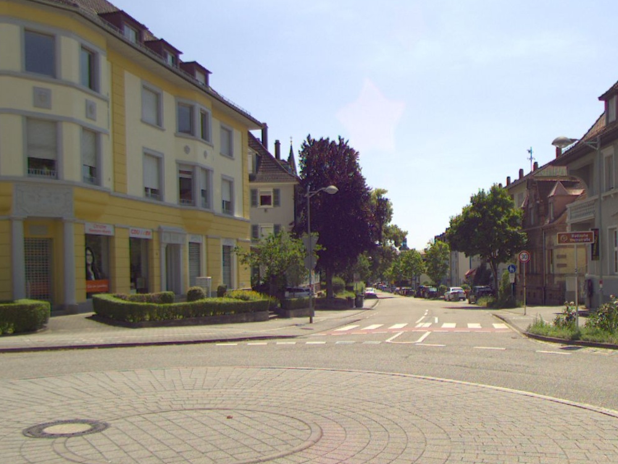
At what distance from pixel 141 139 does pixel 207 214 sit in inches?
241

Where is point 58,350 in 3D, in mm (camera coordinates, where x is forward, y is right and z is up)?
(13783, -5398, -2493)

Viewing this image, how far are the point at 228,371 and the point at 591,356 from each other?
24.2 ft

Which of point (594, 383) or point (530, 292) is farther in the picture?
point (530, 292)

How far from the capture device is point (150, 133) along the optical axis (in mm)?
30106

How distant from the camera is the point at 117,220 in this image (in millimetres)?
27018

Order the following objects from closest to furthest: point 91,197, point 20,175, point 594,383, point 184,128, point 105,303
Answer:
1. point 594,383
2. point 105,303
3. point 20,175
4. point 91,197
5. point 184,128

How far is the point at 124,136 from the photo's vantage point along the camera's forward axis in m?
28.1

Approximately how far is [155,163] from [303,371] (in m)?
22.9

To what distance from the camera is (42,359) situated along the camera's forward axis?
12008 mm

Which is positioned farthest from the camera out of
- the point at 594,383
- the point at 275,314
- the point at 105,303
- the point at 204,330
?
the point at 275,314

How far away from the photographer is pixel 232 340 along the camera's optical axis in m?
15.5

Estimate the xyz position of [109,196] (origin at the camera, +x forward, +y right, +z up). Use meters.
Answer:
(26.74, -8.26, 1.36)

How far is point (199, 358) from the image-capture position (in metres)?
11.9

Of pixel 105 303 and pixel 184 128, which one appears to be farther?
pixel 184 128

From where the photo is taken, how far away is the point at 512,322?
72.6ft

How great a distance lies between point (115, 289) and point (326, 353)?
1352cm

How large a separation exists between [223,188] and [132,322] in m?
19.2

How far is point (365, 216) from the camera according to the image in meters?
50.2

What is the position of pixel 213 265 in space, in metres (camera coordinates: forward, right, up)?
(35.64, -5.35, -1.91)

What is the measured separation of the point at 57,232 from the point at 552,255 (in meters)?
31.5

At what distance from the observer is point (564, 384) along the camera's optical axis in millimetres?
8721

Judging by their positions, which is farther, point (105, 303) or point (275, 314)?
point (275, 314)
